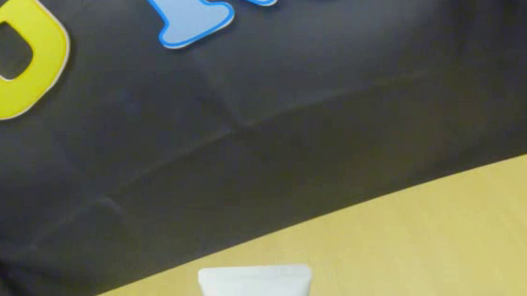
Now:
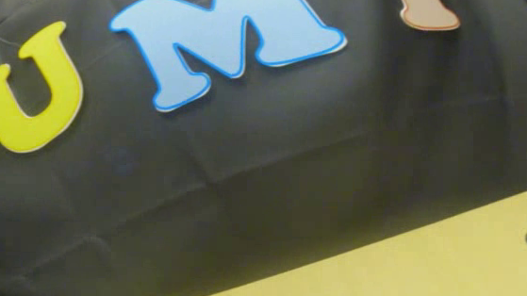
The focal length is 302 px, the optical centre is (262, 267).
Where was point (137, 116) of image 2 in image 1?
[140, 57]
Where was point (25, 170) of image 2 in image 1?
[15, 135]
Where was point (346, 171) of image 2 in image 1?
[398, 109]
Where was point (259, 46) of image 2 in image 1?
out of view
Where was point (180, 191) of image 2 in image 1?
[206, 135]
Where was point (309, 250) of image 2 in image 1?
[355, 193]
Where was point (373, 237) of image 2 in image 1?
[423, 180]
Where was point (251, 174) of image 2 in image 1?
[290, 112]
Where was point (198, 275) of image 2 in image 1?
[232, 224]
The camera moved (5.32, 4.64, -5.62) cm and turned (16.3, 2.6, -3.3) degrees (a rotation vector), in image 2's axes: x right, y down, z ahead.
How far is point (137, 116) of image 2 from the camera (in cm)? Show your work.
Match in image 1: (140, 57)
Lens distortion: too large to triangulate
Depth ≈ 43.5 cm
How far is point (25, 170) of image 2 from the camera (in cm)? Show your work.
Match in image 1: (15, 135)
Lens distortion: too large to triangulate
Depth ≈ 46.2 cm
